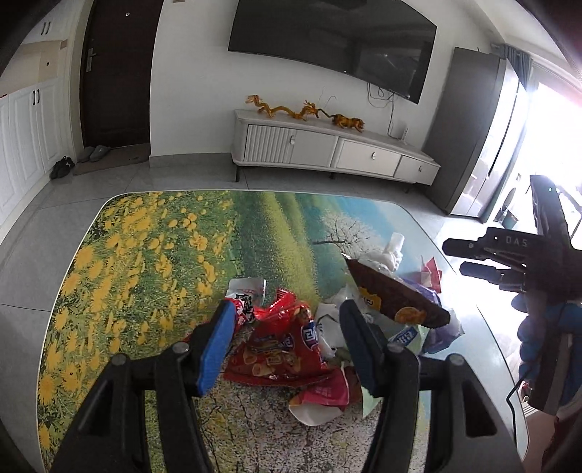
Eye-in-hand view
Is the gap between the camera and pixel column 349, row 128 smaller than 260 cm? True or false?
True
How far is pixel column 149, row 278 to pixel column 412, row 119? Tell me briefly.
228.6 cm
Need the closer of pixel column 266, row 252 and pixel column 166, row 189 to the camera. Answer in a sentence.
The nearer one is pixel column 266, row 252.
